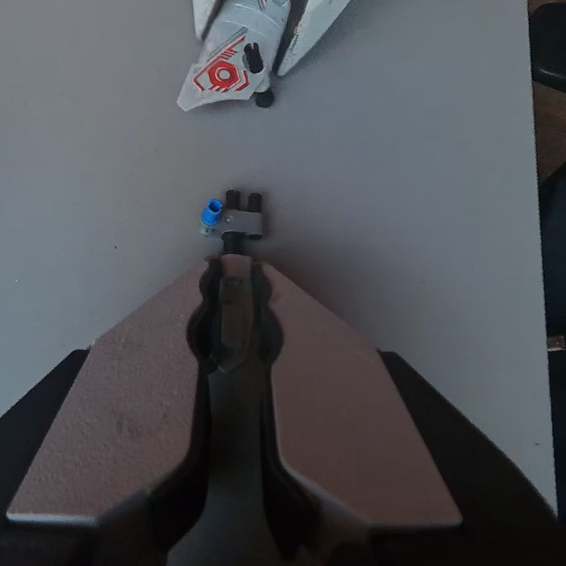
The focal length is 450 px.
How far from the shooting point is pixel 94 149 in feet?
0.499

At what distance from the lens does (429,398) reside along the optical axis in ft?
0.282

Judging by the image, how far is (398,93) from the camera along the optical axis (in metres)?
0.205

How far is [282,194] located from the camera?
0.172m

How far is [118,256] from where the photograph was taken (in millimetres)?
144

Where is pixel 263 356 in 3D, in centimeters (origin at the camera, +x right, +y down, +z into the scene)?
(-0.6, 1.9, 11.2)

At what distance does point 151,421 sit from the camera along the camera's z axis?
0.076m

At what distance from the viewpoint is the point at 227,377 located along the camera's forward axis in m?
0.145

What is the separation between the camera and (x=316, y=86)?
192mm

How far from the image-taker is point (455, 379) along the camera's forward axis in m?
0.173
